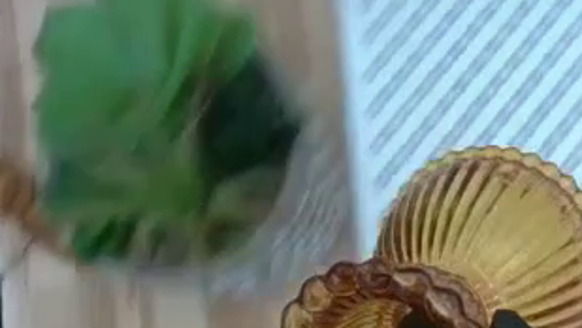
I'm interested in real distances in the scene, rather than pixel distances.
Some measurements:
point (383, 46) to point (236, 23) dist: 63 mm
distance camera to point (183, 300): 404 mm
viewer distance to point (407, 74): 265 mm
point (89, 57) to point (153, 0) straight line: 35 mm
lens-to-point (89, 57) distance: 276 mm
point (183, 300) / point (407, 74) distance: 222 mm
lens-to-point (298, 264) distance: 379 mm
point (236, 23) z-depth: 276 mm
